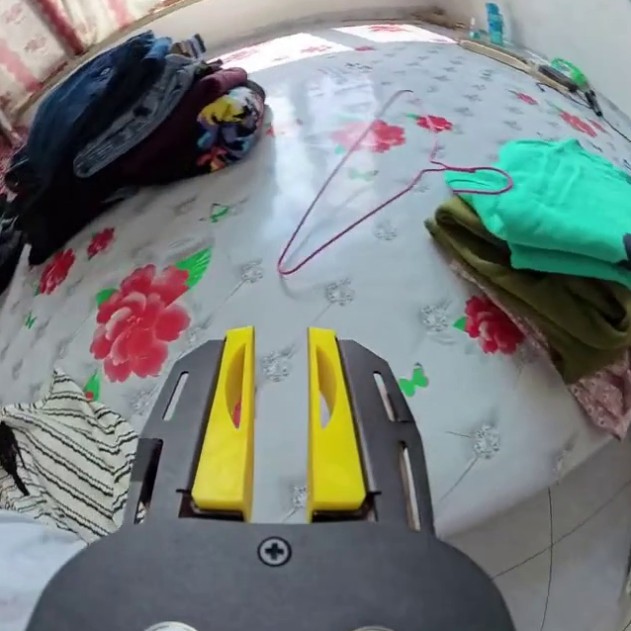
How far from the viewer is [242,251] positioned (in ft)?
1.308

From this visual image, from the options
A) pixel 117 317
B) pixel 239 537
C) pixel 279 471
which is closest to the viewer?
pixel 239 537

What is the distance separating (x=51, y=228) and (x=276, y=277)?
0.628 m

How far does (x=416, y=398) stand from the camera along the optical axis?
0.284 m

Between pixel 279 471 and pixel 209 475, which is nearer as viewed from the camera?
pixel 209 475

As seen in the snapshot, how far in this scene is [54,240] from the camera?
49.1 cm

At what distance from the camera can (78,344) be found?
0.358m

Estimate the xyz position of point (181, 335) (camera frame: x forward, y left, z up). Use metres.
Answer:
(0.347, 0.183, -0.027)

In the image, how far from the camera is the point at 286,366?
1.032ft

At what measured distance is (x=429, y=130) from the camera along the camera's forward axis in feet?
1.557

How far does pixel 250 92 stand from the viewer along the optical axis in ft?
1.545

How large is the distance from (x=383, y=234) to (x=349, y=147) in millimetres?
227

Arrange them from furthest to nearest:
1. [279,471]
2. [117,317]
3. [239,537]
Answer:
[117,317] > [279,471] > [239,537]

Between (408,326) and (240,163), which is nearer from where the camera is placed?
(408,326)

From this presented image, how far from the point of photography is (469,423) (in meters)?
0.265

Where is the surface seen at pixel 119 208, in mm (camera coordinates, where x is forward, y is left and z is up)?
(522, 455, 269)

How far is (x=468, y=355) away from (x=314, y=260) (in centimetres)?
22.8

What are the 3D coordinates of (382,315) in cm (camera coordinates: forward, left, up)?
(33.1, -8.0, 0.1)

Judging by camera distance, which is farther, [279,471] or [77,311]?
[77,311]

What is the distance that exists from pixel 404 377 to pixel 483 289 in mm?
150

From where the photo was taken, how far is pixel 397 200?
407 mm

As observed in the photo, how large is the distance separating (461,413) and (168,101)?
0.661 metres

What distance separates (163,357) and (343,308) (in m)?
0.249
